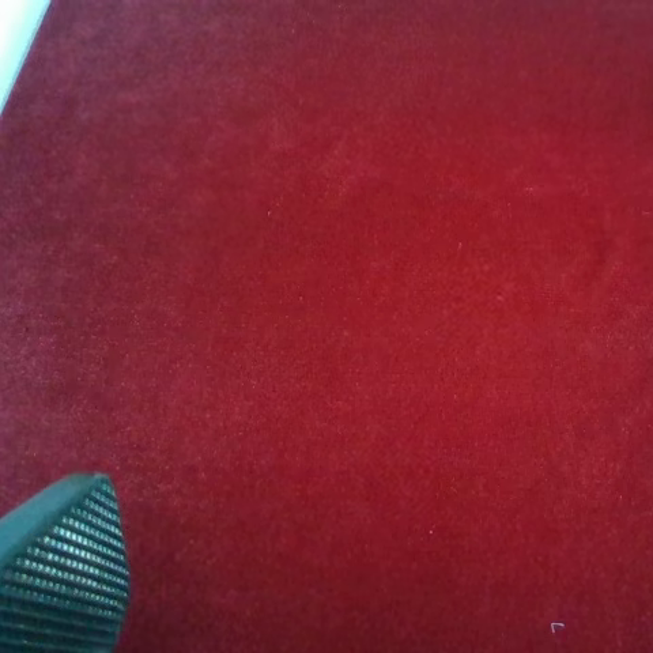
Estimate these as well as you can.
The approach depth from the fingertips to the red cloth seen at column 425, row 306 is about 31.2 centimetres.
